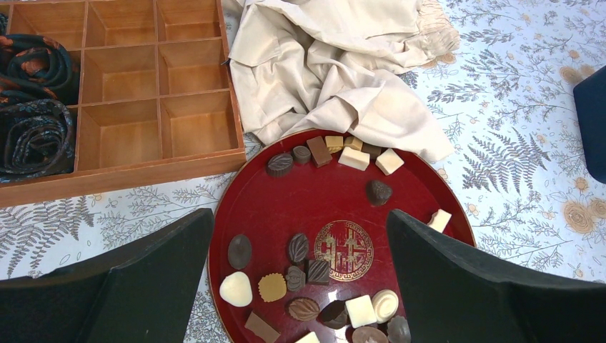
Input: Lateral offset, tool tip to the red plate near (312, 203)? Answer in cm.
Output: 1.1 centimetres to the right
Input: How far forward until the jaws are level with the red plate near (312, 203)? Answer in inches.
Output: 5.2 inches
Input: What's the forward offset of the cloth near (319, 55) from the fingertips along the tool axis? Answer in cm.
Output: 31.1 centimetres
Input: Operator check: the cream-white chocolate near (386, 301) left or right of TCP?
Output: Right
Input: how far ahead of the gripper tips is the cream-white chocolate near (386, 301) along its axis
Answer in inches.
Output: 0.9 inches
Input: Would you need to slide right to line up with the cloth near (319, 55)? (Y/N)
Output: Y
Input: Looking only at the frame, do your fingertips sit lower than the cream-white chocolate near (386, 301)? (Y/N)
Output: N
